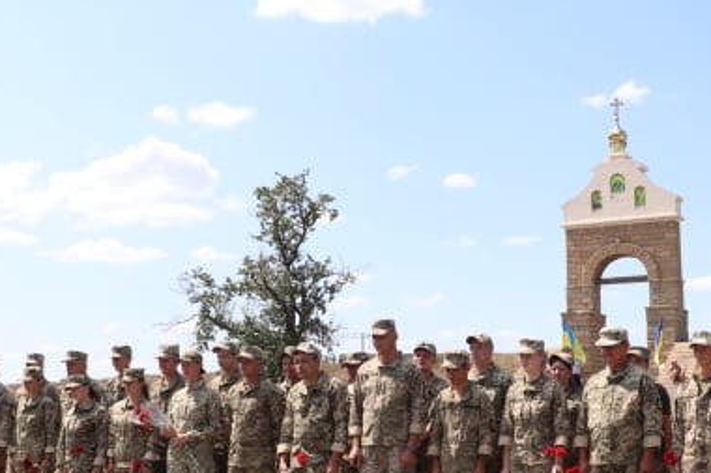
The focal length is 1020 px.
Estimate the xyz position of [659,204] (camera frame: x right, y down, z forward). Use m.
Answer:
(10.92, -1.13, 36.47)

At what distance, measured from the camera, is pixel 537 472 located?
28.4 ft

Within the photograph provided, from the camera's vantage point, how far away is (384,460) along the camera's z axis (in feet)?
30.6

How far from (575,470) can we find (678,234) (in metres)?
28.9

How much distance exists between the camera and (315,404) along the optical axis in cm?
971

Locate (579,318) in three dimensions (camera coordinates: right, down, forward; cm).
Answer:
(794, 293, 3596)

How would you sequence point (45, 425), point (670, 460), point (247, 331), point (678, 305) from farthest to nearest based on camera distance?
point (678, 305) > point (247, 331) > point (45, 425) > point (670, 460)

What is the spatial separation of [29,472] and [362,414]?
4.12 m

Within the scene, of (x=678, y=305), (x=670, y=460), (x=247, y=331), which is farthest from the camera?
(x=678, y=305)

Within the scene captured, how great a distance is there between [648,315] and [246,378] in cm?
2755

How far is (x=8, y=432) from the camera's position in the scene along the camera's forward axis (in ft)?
37.4

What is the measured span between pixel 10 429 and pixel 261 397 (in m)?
3.16

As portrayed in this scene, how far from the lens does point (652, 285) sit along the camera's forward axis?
35.7 m

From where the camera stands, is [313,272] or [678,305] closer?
[313,272]

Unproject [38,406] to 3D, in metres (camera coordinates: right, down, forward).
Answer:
(-3.49, 1.89, 11.35)

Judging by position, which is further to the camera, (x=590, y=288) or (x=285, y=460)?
(x=590, y=288)

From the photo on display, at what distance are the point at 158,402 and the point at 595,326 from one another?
2712cm

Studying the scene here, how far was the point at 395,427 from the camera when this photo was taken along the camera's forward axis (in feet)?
30.5

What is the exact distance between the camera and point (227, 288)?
94.9ft

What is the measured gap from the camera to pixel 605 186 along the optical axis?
3757 cm

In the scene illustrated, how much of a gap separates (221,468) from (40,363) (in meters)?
2.40

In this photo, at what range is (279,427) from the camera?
10.3m

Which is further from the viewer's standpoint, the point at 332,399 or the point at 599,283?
the point at 599,283
